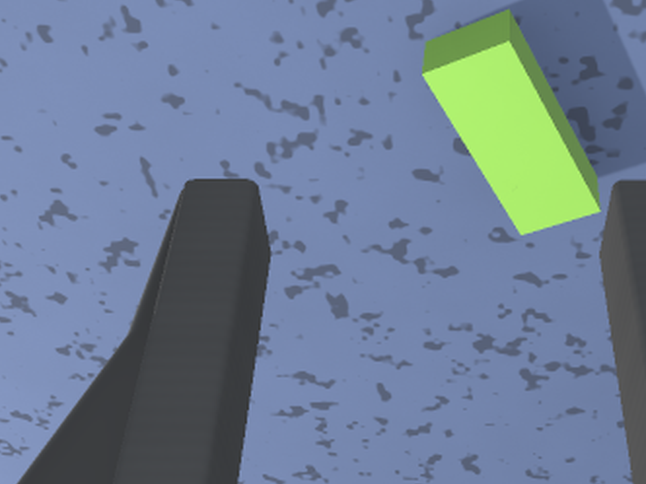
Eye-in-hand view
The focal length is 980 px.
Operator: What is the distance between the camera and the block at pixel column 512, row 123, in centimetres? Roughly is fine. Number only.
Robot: 21
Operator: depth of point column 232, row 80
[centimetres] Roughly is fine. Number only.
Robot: 23
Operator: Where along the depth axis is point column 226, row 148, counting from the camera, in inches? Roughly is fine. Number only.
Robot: 10
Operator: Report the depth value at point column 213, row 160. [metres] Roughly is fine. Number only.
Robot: 0.25
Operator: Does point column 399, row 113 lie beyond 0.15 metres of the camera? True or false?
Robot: true
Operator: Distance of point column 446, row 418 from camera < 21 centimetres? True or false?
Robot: false
